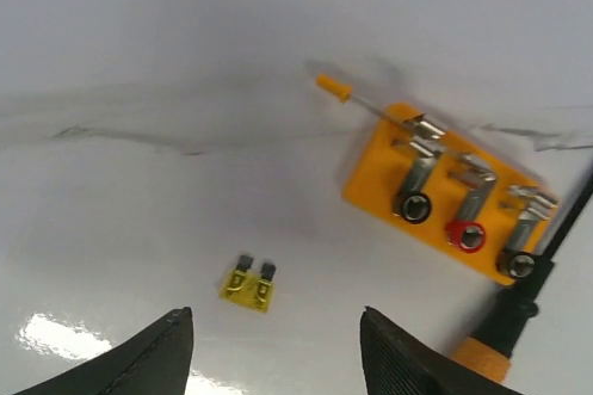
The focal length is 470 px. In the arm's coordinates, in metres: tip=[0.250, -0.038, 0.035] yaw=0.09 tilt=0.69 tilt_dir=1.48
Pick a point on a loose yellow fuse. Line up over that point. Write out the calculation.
Loose yellow fuse: at (249, 284)
Where the gripper would land: (247, 290)
Gap right in the picture ≈ 0.000 m
Gap up in the picture ≈ 0.002 m
Picture right, in the arm's axes = (cos(yaw), sin(yaw)) = (cos(0.09), sin(0.09)) = (0.996, 0.090)
Picture up, in the arm's axes = (-sin(yaw), cos(yaw)) = (-0.090, 0.996)
Move = gap right * picture right + gap up * picture up = 0.000 * (0.996, 0.090) + 0.002 * (-0.090, 0.996) = (0.000, 0.002) m
Target = tip + move = (0.250, -0.038) + (0.000, 0.002) = (0.250, -0.036) m
Distance to move = sqrt(0.000^2 + 0.002^2) = 0.002 m
Already lined up (within 0.02 m)? 0.002 < 0.02, so yes
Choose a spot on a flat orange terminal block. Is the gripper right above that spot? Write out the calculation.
Flat orange terminal block: at (448, 192)
Where the gripper would land: (247, 290)
Gap right in the picture ≈ 0.073 m
Gap up in the picture ≈ 0.037 m
Picture right, in the arm's axes = (cos(yaw), sin(yaw)) = (cos(0.09), sin(0.09)) = (0.996, 0.090)
Picture up, in the arm's axes = (-sin(yaw), cos(yaw)) = (-0.090, 0.996)
Move = gap right * picture right + gap up * picture up = 0.073 * (0.996, 0.090) + 0.037 * (-0.090, 0.996) = (0.069, 0.043) m
Target = tip + move = (0.250, -0.038) + (0.069, 0.043) = (0.319, 0.005) m
Distance to move = sqrt(0.069^2 + 0.043^2) = 0.081 m
Lined up (within 0.02 m)? 0.081 >= 0.02, so no
